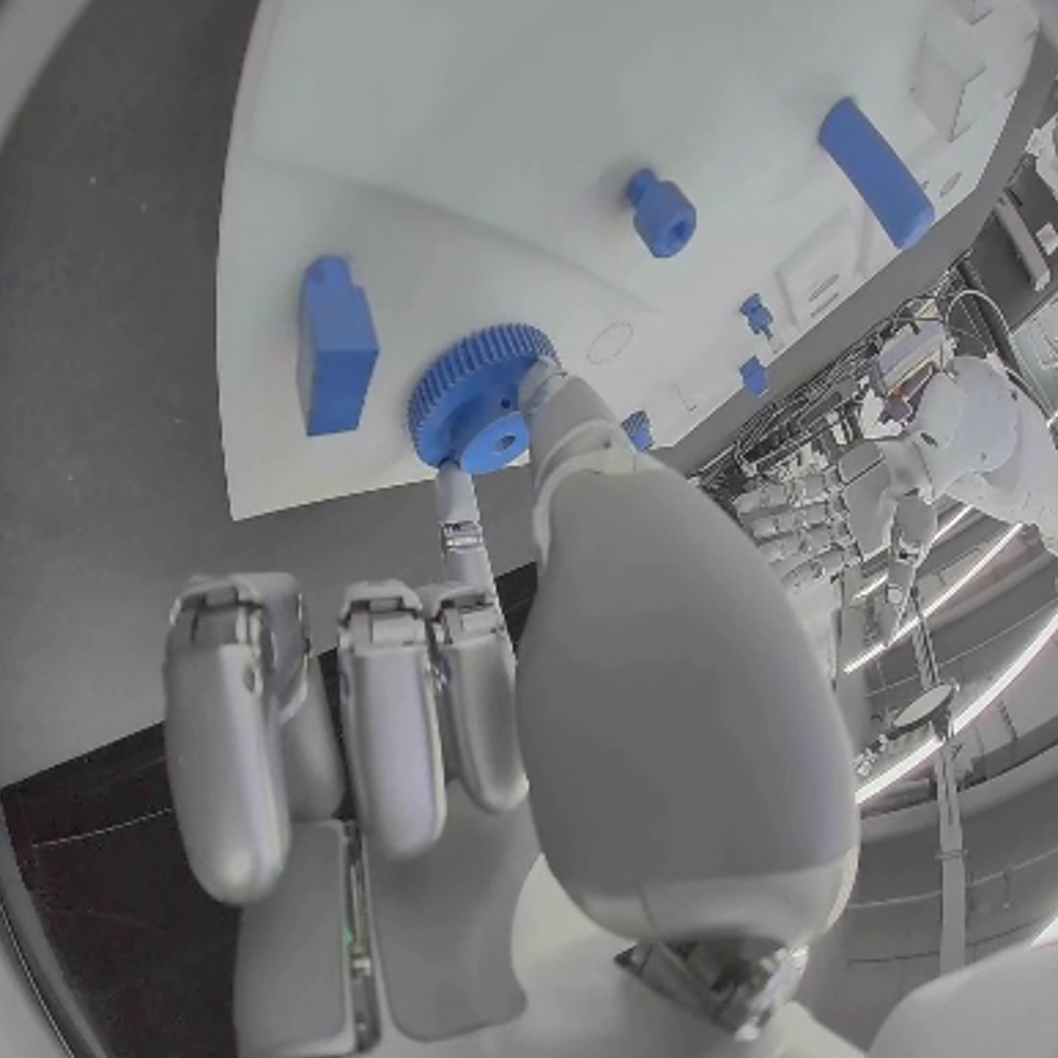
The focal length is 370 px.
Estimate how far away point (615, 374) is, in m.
0.183
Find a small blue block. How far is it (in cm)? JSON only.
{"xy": [338, 343], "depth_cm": 5.8}
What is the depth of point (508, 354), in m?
0.113
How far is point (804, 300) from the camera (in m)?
0.191
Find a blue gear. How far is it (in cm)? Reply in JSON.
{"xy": [467, 404], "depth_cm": 12.4}
